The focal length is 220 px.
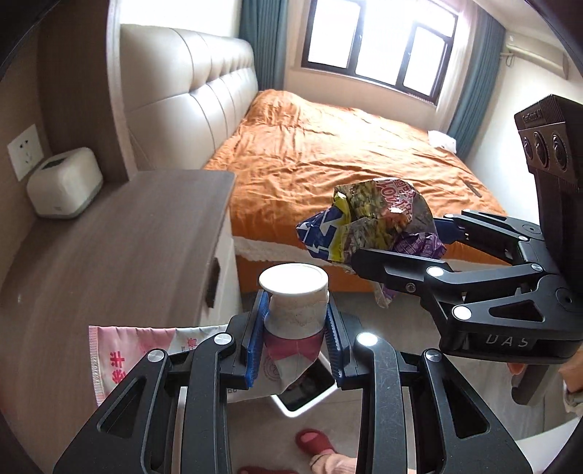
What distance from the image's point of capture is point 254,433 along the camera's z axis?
0.648m

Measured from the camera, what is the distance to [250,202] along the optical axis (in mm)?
719

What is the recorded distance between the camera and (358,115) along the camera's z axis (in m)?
1.695

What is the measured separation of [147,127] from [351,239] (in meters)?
0.595

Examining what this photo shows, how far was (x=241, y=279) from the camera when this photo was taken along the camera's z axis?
0.867 m

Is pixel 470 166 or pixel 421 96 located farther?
pixel 470 166

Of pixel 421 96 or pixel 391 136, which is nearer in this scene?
pixel 391 136

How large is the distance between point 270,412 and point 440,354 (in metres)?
0.930

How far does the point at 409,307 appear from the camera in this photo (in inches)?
43.43

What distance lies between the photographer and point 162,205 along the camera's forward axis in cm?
29.6

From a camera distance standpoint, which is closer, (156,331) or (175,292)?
(156,331)

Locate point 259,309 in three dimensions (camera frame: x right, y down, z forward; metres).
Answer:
(-0.015, 0.030, 0.100)

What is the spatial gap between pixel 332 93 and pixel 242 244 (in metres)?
2.010

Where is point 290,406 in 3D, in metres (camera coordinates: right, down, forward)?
(-0.003, 0.481, 0.538)

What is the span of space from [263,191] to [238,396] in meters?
0.722

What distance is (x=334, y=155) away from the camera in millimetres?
1047

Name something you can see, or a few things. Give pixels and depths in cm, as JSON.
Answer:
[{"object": "small white bottle", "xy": [294, 297], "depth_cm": 8.9}, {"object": "bin", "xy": [309, 401], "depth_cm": 54.9}]

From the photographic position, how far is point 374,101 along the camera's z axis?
1.908 m
